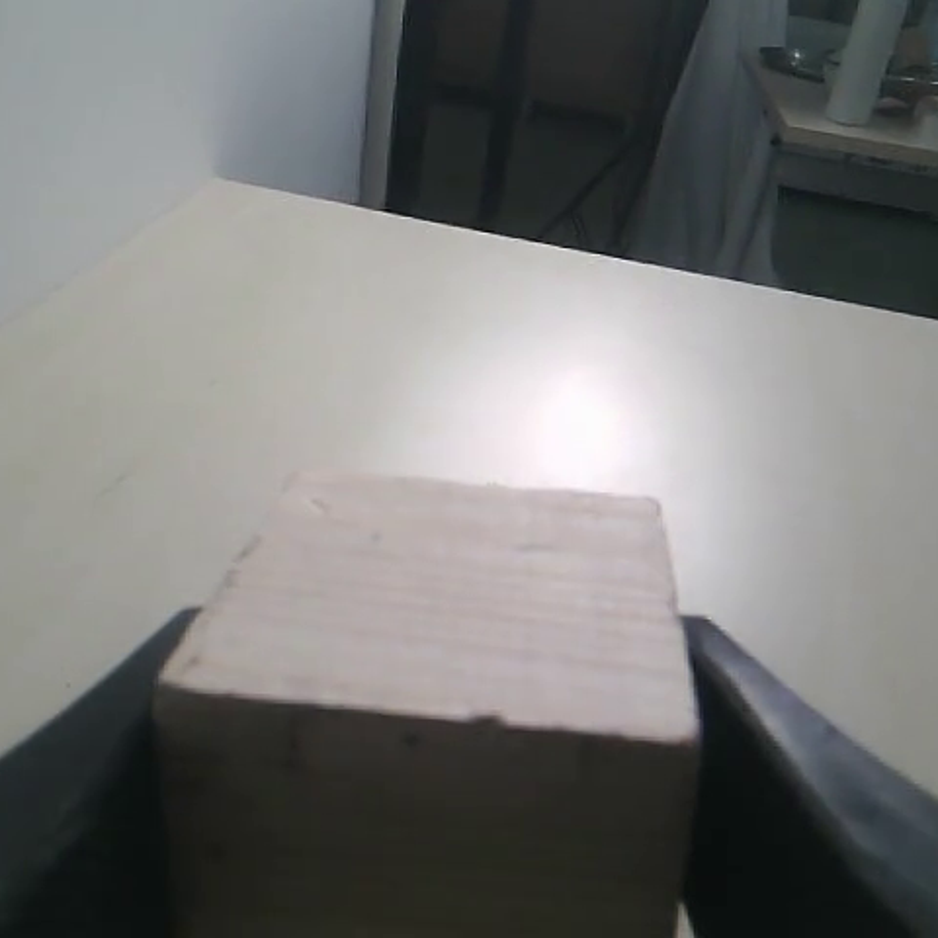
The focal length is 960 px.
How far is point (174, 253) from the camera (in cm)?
74.3
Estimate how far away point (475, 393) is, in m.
0.62
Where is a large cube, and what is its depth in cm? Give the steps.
Pixel: (426, 714)
Edge pixels: (157, 706), (694, 706)
Size in pixels = 694 - 157 = 537 px
True size ≈ 4.9 cm
Distance from the camera = focal length · true size / size in pixels = 960 · 4.9 / 537 = 8.8 cm
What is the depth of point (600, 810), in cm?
8.5
